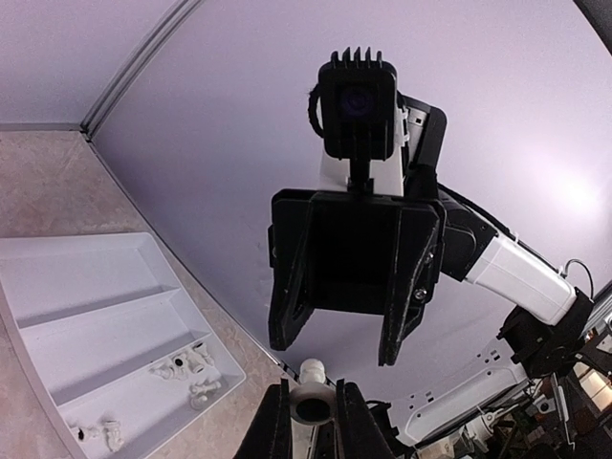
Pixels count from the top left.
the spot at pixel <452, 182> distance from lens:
53.9 cm
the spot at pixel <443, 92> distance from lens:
50.7 cm
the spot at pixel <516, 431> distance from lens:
265.2 cm
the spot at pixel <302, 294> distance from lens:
14.5 cm
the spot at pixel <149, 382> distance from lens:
34.3 cm
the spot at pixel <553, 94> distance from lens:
46.6 cm
